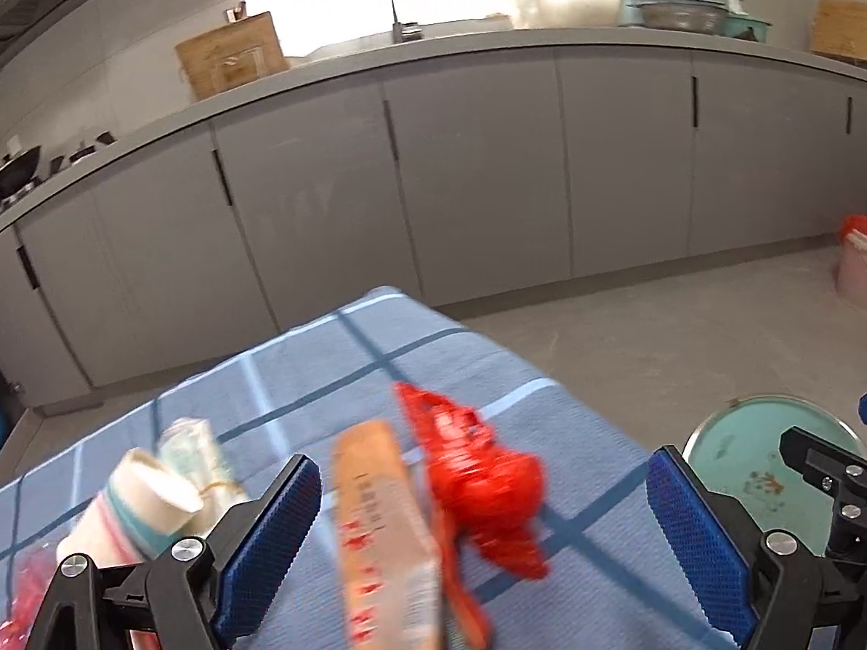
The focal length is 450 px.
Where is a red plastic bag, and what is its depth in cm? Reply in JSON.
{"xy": [490, 488], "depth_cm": 19.2}
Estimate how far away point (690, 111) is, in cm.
105.9
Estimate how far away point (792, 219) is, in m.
1.32
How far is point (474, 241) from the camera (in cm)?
117.1
